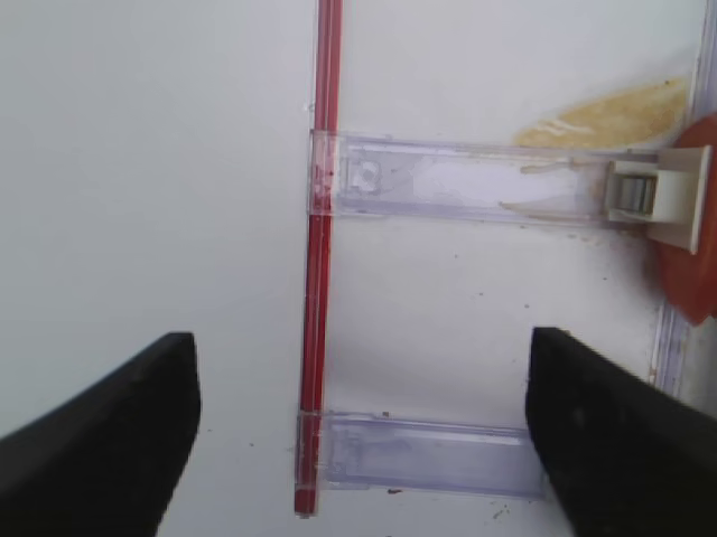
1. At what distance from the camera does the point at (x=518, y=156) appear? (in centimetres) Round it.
25 cm
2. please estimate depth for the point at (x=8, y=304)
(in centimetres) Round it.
27 cm
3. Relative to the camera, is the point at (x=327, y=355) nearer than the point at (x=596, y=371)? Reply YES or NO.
NO
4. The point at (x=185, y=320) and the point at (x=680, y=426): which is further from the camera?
the point at (x=185, y=320)
